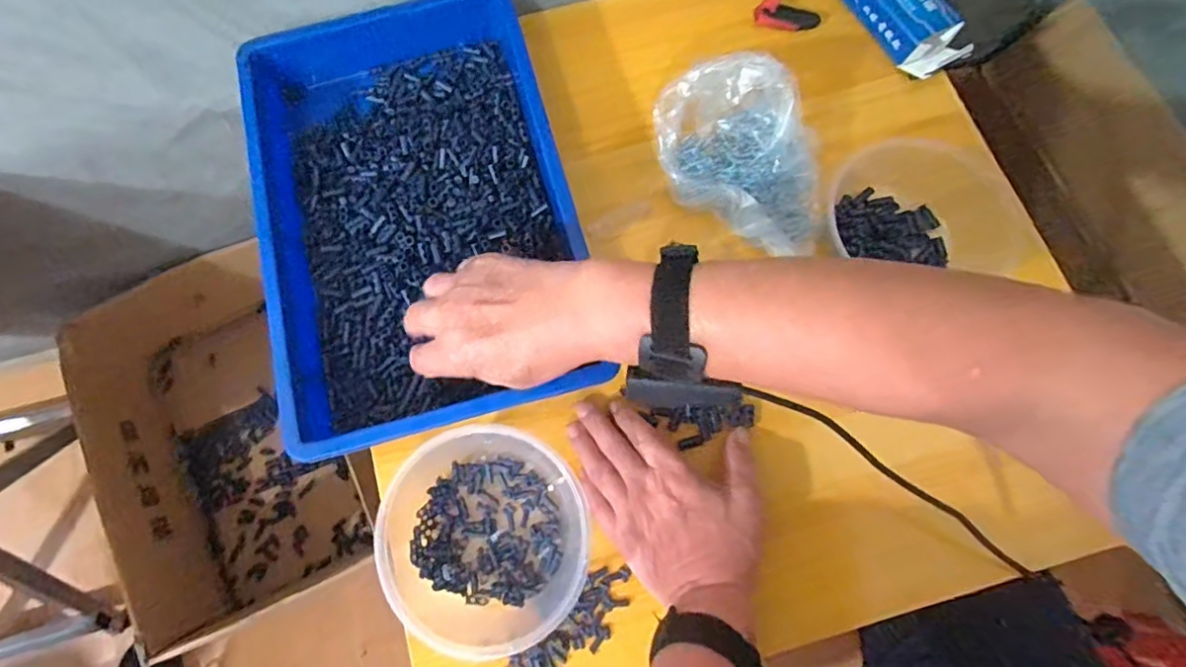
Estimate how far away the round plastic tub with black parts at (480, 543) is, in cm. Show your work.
Edges: (480, 425), (480, 662)
Physical size ≈ 17.0 cm
Size in the image = 662 - 425 = 237 px
Focal length ≈ 580 px
Distance from the camera = focal length · physical size / size in the image = 580 · 17.0 / 237 = 41.6 cm
